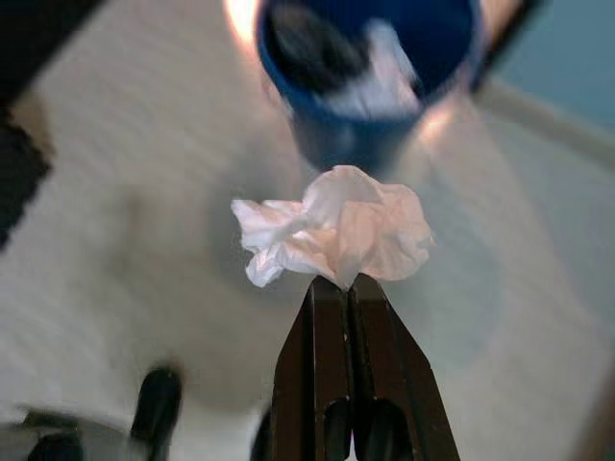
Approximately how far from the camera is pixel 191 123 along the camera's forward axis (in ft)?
2.541

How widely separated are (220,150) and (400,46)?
0.373 m

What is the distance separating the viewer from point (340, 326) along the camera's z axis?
78 mm

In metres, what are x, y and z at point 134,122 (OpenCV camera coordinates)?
(-0.350, -0.208, 0.778)

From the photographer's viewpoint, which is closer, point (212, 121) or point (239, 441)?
point (239, 441)

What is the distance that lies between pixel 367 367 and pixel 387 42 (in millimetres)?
591

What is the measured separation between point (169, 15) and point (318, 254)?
35.79 inches

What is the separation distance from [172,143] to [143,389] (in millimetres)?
447

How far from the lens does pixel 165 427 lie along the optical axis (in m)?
0.564

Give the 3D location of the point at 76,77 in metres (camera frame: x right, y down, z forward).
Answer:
(-0.481, -0.309, 0.804)

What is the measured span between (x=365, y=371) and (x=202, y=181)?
0.715m

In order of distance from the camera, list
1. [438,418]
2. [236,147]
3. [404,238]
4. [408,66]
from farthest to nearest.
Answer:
[236,147]
[408,66]
[404,238]
[438,418]

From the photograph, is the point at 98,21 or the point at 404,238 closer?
the point at 404,238

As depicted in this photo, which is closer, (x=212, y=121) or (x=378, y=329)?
(x=378, y=329)

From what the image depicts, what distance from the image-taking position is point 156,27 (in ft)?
2.691

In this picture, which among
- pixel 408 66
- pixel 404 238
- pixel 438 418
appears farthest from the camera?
pixel 408 66

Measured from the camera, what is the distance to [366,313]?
7.9 cm

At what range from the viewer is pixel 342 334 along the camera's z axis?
77mm

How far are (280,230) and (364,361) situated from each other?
49mm

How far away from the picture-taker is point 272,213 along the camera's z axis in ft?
0.382

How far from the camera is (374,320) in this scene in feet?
0.255

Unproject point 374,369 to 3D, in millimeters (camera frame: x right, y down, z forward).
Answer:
(12, 25, 68)

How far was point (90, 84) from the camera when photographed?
2.615 feet
